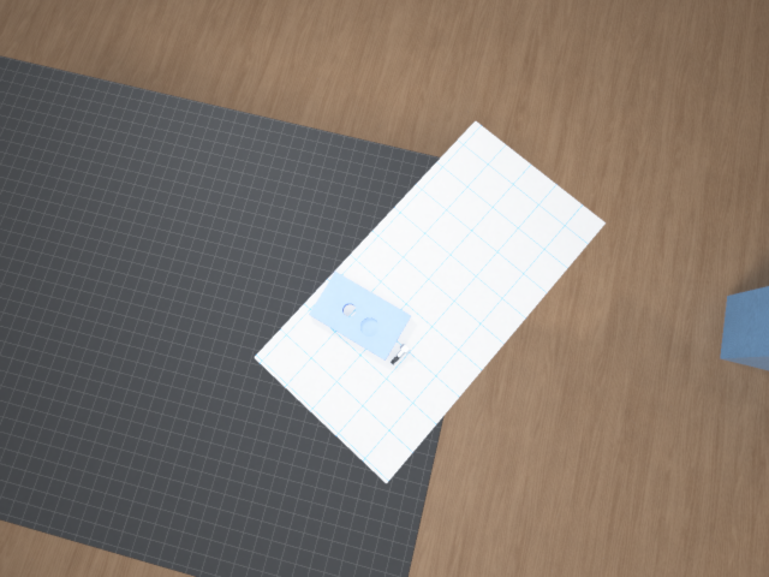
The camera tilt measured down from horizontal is 79 deg.
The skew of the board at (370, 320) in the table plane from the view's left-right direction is 31 deg.
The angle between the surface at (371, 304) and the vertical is 90 deg.
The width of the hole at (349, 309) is 2.2 centimetres.
